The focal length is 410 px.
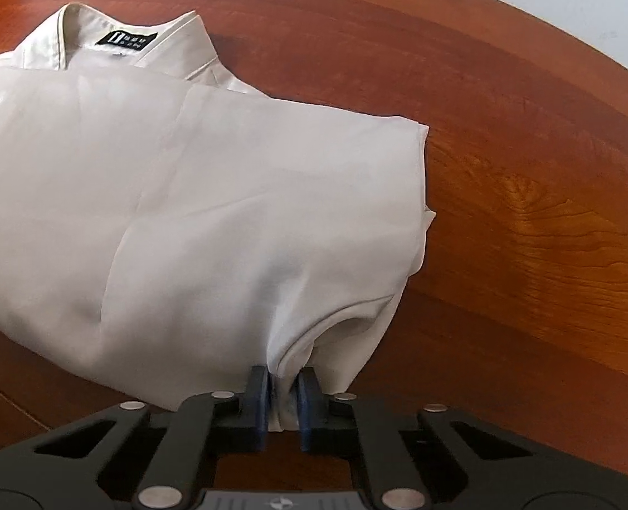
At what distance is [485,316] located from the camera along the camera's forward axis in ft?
0.676

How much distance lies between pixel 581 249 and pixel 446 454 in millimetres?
238

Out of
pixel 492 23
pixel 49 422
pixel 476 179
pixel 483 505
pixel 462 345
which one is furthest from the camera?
pixel 492 23

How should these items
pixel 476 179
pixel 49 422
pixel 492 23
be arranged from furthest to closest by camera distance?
pixel 492 23 > pixel 476 179 > pixel 49 422

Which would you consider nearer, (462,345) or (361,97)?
(462,345)

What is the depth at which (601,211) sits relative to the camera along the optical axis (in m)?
0.254

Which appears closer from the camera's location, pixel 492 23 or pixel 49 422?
pixel 49 422

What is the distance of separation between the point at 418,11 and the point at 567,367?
12.83 inches

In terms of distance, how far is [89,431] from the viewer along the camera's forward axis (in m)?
0.067

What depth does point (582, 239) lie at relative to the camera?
23.9 cm

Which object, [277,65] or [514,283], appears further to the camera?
[277,65]

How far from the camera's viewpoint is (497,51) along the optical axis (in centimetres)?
31.4

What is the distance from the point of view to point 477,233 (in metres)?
0.228

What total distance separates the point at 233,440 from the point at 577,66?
46.5 centimetres

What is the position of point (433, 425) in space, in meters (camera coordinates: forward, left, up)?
(0.078, -0.027, -0.036)

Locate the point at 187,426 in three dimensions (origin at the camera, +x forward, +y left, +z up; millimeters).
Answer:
(74, 26, -35)

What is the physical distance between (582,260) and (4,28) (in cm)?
58.0

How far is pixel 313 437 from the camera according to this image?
0.292 feet

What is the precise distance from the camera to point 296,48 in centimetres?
28.0

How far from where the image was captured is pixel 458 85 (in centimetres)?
28.4

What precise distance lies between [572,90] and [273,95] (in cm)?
29.2

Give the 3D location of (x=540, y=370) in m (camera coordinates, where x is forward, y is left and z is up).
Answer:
(0.197, -0.132, -0.063)
